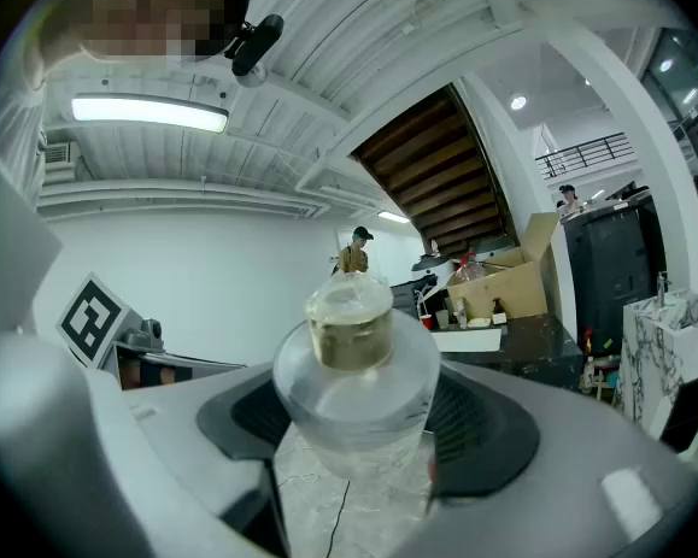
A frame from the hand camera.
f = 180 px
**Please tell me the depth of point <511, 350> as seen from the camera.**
20.6 inches

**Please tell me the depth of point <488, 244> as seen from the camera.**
63.3 inches

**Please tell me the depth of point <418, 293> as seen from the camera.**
55.0 inches

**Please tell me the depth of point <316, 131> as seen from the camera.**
64.6 inches

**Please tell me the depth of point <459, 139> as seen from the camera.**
58.9 inches

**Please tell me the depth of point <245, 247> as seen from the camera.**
89.9 inches

